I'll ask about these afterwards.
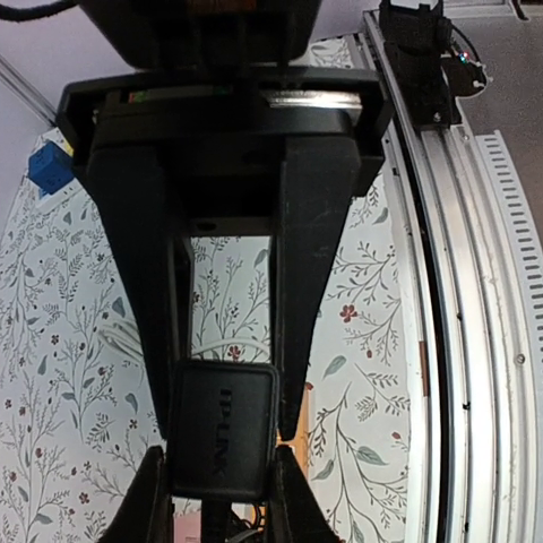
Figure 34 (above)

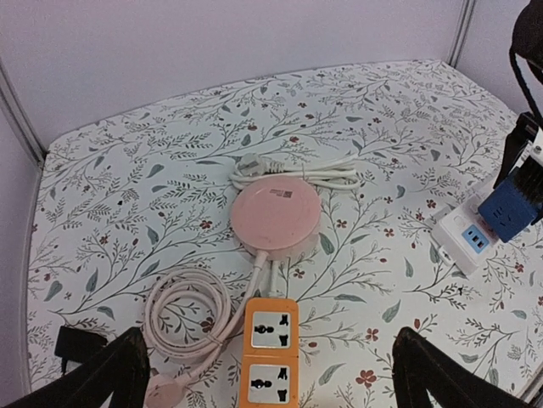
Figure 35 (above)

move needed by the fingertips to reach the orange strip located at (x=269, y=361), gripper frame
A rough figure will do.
0 inches right; 5 inches down; 3 inches forward.
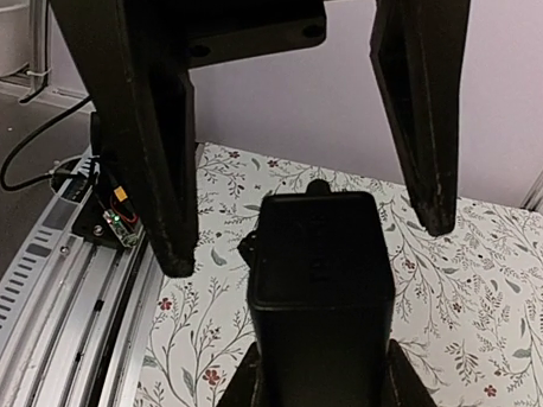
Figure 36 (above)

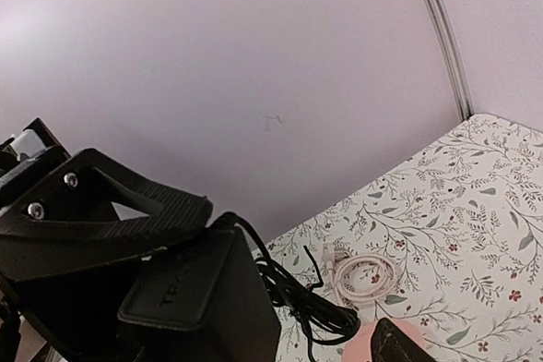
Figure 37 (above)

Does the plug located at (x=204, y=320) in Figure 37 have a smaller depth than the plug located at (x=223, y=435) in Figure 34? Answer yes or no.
Yes.
